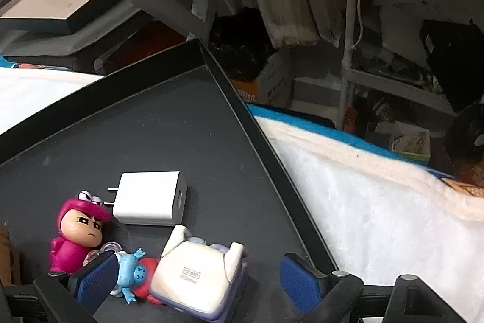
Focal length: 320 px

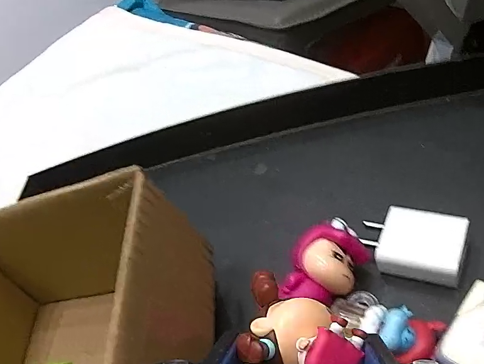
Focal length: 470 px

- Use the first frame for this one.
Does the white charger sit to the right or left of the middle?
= left
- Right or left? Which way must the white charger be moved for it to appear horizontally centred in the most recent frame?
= left
